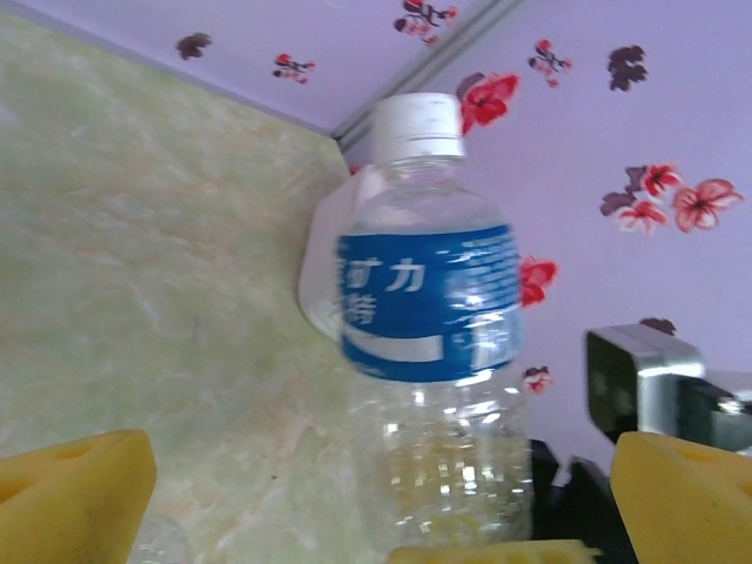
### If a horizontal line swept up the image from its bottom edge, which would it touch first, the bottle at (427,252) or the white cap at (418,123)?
The bottle.

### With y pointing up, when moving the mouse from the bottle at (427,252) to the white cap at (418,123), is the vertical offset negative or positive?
Positive.

